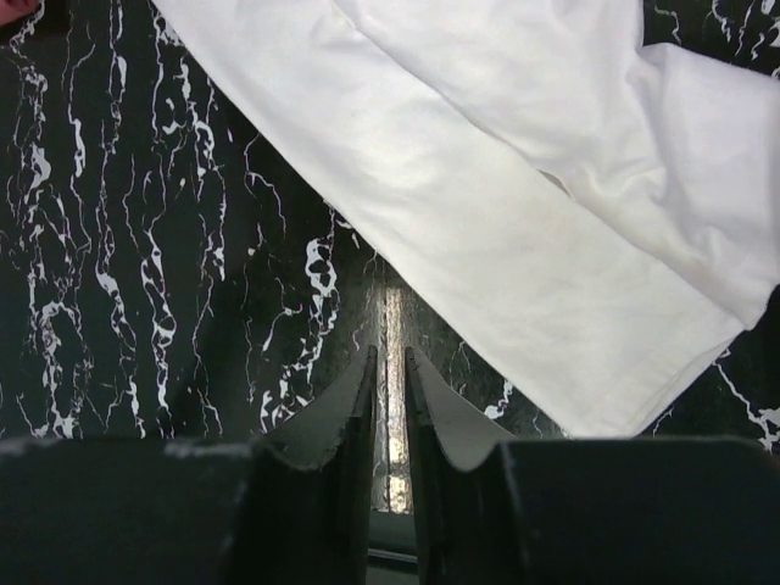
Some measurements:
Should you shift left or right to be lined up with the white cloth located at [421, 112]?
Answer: right
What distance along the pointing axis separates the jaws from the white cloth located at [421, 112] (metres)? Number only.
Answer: 0.221
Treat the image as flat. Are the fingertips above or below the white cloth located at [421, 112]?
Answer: below
